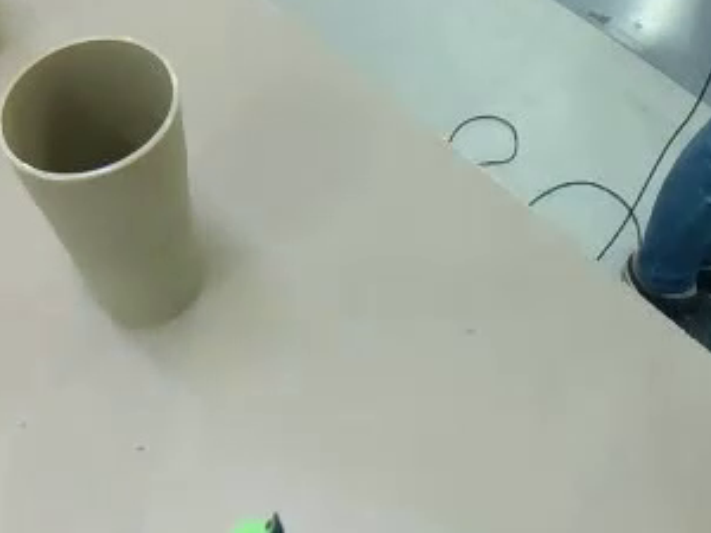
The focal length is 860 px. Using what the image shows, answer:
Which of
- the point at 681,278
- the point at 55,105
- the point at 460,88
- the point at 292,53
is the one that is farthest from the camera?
the point at 460,88

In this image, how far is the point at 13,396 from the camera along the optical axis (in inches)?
19.05

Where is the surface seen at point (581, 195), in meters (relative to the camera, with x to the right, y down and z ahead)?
(0.413, -0.131, 1.542)

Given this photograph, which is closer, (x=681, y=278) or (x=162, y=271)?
(x=162, y=271)

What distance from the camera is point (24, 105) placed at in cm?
41.0

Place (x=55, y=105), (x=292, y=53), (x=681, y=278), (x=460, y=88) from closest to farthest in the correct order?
(x=55, y=105) < (x=292, y=53) < (x=681, y=278) < (x=460, y=88)

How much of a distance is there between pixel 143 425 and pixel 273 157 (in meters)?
0.188

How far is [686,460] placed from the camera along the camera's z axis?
16.71 inches

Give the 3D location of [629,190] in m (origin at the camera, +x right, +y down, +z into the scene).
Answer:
(0.504, -0.141, 1.539)

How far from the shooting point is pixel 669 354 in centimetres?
45.4

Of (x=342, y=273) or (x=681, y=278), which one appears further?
(x=681, y=278)

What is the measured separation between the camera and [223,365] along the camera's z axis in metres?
0.480

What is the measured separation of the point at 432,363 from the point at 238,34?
288 mm

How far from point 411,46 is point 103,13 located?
1.196m

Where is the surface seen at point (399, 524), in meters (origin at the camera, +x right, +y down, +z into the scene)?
(0.021, 0.132, 0.427)

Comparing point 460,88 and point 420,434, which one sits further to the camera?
point 460,88

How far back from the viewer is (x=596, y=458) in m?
0.431

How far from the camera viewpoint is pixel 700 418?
434 millimetres

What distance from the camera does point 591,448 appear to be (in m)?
0.434

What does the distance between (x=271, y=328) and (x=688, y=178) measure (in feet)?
2.522

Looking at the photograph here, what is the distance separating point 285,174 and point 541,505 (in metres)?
0.256

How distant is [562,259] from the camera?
490 mm

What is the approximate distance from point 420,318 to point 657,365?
13.5 centimetres
